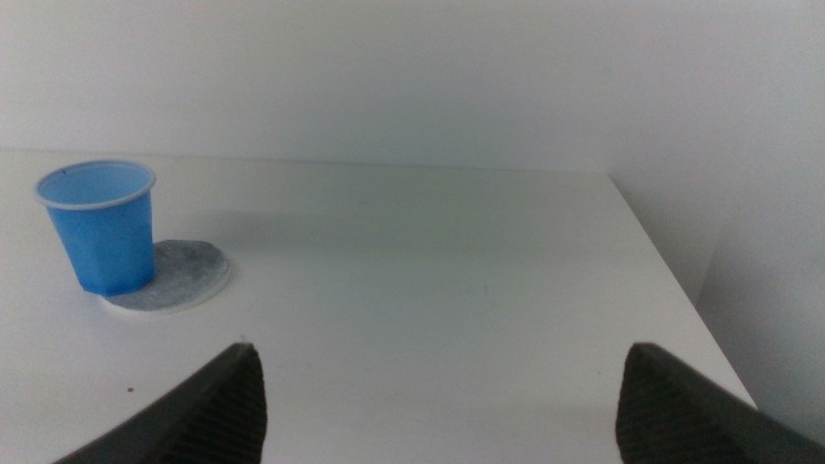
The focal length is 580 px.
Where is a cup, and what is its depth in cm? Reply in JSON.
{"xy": [93, 193], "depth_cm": 40.1}
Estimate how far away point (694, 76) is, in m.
0.597
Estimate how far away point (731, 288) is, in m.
0.654
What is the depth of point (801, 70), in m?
0.555
